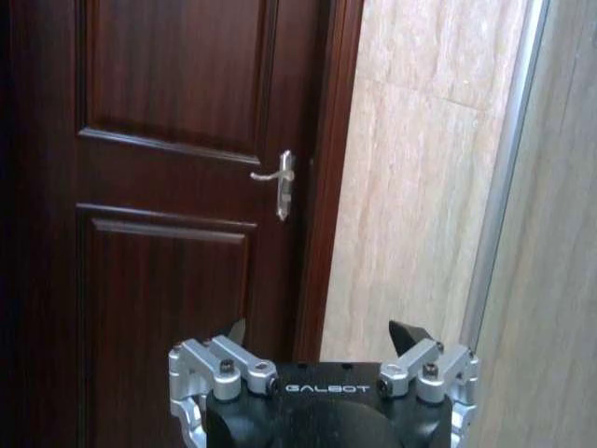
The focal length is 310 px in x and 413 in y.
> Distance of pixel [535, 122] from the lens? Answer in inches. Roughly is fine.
36 in.
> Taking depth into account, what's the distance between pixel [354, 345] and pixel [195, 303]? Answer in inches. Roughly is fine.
19 in.
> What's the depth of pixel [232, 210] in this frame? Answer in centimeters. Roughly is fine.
88 cm.
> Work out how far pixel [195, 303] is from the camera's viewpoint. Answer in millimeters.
911 mm.
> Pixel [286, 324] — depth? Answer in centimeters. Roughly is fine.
95 cm.
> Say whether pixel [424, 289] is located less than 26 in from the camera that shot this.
No.
